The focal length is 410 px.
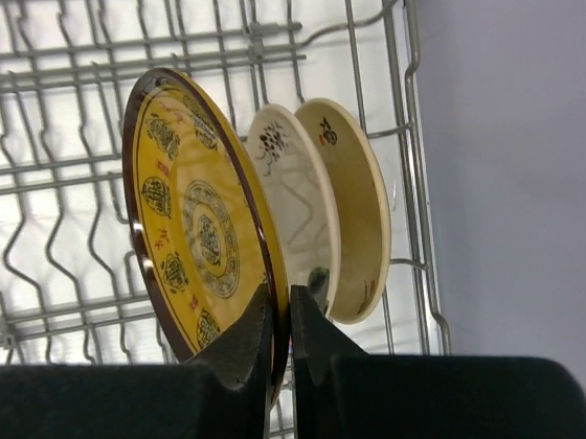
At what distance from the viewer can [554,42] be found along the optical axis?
24.4 cm

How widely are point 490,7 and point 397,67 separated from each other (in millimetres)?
86

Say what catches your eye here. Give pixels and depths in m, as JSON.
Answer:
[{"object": "yellow plate", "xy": [197, 227], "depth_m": 0.196}]

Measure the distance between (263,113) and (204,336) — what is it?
14.9cm

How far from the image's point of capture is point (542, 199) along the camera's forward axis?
27.0 cm

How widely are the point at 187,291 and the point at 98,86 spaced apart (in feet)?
0.661

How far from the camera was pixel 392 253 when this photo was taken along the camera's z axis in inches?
14.55

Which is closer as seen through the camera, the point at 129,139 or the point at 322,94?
the point at 129,139

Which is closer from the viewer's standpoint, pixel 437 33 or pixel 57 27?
pixel 57 27

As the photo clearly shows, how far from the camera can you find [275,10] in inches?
13.34

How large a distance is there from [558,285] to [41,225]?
1.239 ft

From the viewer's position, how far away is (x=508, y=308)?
0.320 metres

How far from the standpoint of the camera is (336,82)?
35.1 centimetres

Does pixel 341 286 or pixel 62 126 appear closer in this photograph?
pixel 341 286

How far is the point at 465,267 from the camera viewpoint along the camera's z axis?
36.4 centimetres

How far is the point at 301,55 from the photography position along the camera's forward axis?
13.42 inches

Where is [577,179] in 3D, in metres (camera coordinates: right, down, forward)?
(0.167, -0.024, 0.243)

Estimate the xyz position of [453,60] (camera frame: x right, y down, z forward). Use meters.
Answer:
(0.129, -0.128, 0.335)
